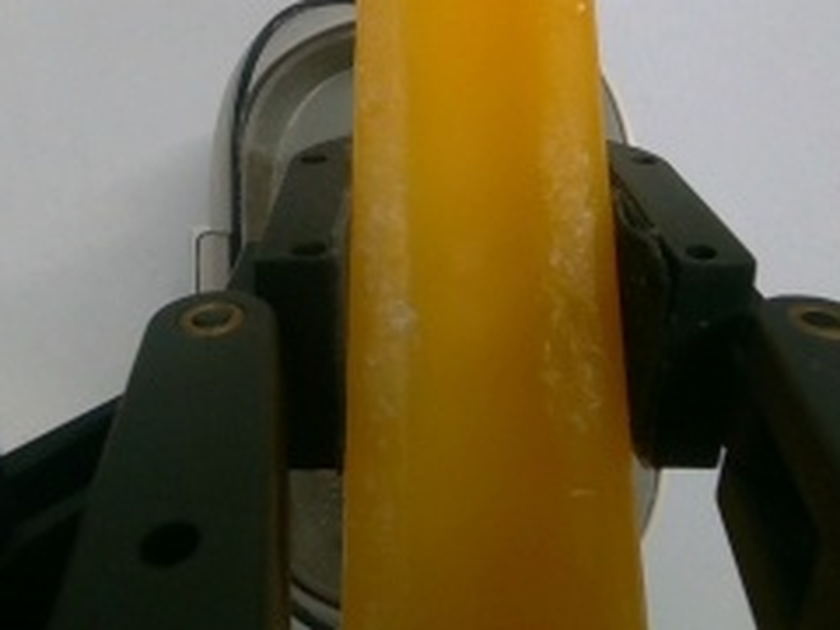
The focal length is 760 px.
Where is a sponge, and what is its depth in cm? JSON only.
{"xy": [474, 257], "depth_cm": 8.7}
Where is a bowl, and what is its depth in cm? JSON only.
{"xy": [267, 99], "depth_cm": 16.5}
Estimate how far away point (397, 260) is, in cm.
8.7
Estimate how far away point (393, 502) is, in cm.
8.0
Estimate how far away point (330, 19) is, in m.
0.162
